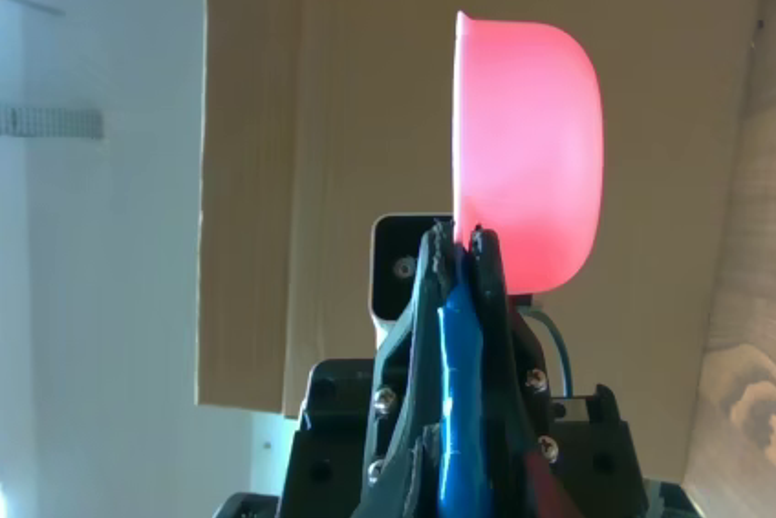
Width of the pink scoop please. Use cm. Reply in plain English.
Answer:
The pink scoop measures 3.6 cm across.
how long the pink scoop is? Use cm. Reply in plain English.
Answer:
The true length of the pink scoop, not its pixel size, is 6.6 cm.
